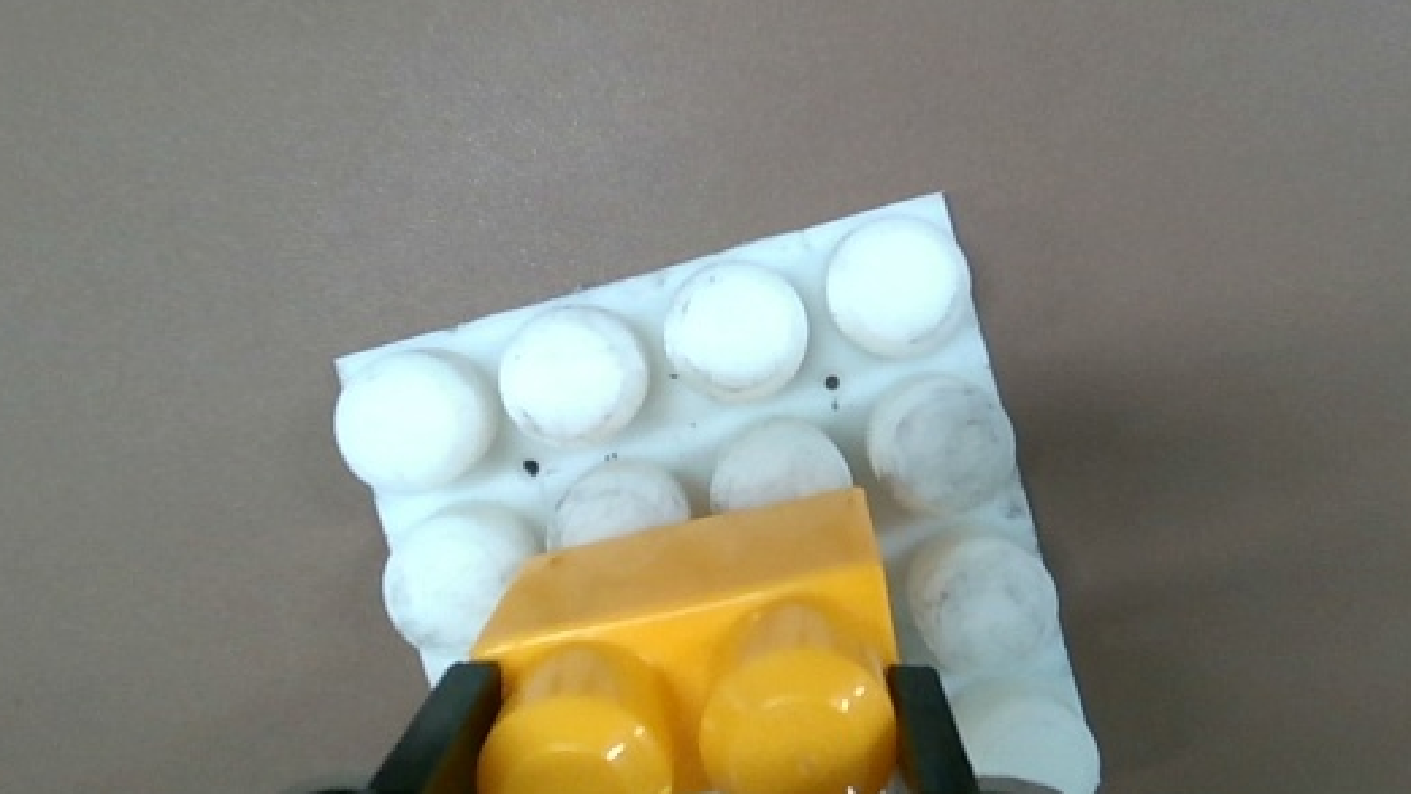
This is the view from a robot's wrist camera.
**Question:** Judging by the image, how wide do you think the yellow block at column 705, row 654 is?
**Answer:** 5.6cm

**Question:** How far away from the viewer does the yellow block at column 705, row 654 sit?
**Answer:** 14.9cm

